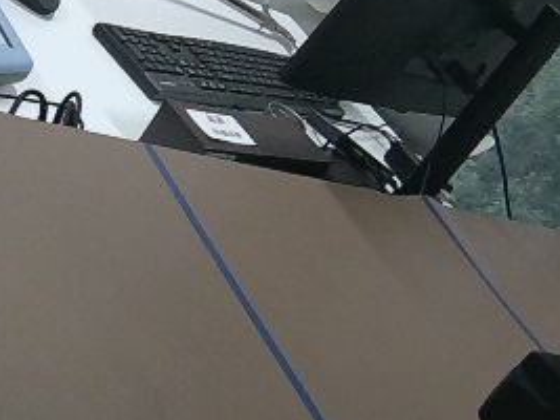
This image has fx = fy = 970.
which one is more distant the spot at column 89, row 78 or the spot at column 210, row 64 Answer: spot at column 210, row 64
